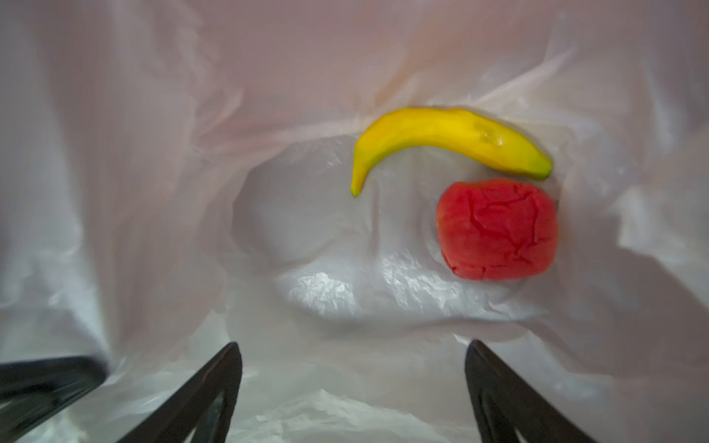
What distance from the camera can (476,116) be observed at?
0.684ft

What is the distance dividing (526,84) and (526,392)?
0.776 feet

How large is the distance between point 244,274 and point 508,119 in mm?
299

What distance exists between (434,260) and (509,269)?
0.062m

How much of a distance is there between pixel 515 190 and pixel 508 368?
0.408ft

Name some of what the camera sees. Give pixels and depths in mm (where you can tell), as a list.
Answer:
- banana (449, 141): 213 mm
- red fruit (499, 230): 163 mm
- plastic bag (153, 153)

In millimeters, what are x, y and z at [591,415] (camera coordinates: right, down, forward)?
(169, 130, 173)

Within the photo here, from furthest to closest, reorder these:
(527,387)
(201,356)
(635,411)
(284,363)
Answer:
(201,356), (284,363), (635,411), (527,387)

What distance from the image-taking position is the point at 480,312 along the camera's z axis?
0.203 m

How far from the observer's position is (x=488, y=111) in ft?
0.730

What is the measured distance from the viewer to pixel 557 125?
0.671 ft

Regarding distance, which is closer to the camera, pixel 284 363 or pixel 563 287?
pixel 563 287

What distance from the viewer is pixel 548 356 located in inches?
7.30

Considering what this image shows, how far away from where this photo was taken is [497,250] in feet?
0.538

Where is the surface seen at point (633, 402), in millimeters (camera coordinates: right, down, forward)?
(192, 117, 168)

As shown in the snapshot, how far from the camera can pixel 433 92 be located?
0.789 ft

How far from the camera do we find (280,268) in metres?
0.266

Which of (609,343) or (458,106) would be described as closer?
(609,343)
